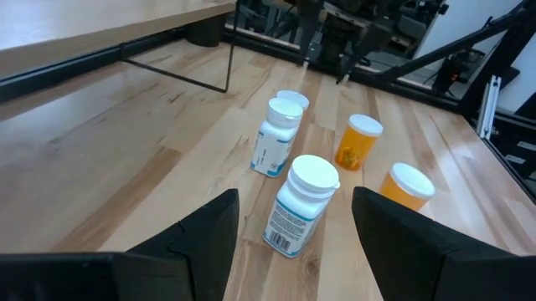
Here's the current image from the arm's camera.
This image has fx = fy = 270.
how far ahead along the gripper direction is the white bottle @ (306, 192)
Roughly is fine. The white bottle @ (306, 192): 9 centimetres.
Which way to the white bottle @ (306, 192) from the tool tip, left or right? That's right.
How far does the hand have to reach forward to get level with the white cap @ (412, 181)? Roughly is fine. That'd be 14 centimetres.
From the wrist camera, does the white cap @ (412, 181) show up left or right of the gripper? Easy: right.
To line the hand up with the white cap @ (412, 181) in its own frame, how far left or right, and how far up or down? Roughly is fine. The in-plane displacement from the gripper axis to the white cap @ (412, 181) amounts to 13 centimetres to the right and 6 centimetres down.
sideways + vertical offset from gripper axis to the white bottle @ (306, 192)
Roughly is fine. You'd move 2 centimetres to the right and 4 centimetres down.
